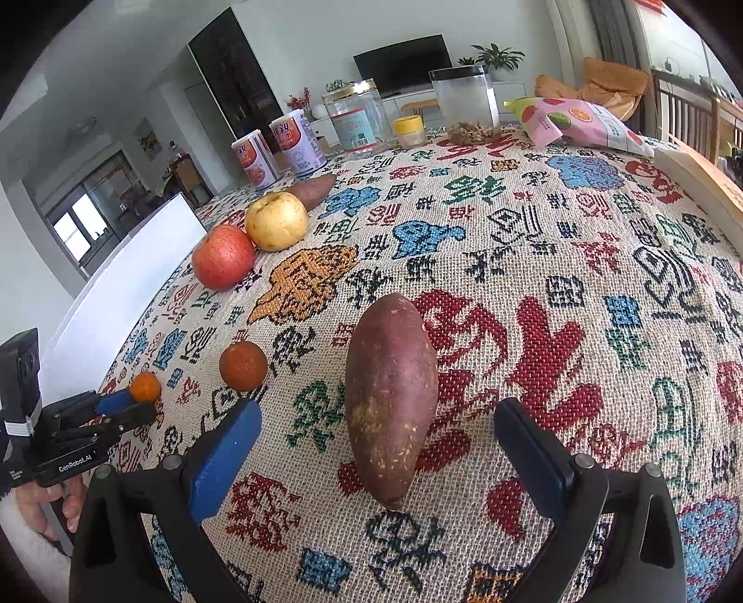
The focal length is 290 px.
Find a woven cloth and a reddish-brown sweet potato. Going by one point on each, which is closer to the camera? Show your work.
Woven cloth: at (569, 283), depth ≈ 13.6 cm
Reddish-brown sweet potato: at (390, 363), depth ≈ 10.6 cm
Compare the depths: 10.6 < 13.6
Answer: reddish-brown sweet potato
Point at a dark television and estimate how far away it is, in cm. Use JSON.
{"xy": [393, 74], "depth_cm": 193.5}
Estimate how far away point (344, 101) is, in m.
0.341
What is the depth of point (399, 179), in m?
0.305
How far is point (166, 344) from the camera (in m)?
0.251
